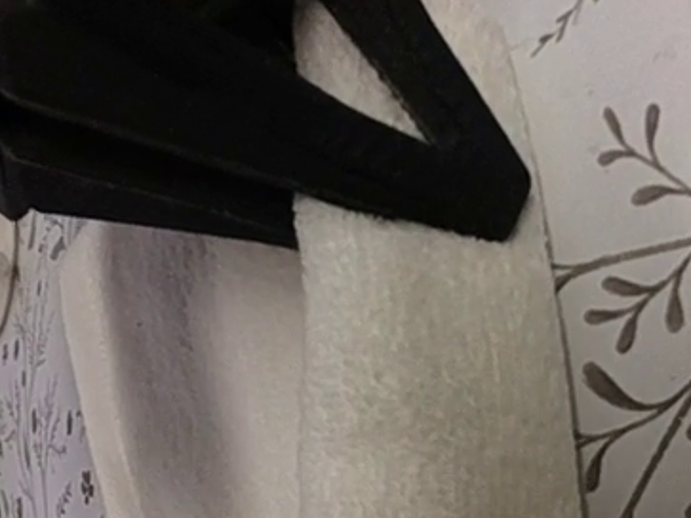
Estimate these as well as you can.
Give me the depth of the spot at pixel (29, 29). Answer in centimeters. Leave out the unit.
6.7
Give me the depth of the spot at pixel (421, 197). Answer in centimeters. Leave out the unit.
9.0
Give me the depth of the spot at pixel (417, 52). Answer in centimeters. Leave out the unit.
9.7
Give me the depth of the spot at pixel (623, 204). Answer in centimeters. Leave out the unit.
10.4
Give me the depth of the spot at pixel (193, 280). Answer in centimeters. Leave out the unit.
16.7
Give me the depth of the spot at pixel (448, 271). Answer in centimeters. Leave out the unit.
9.2
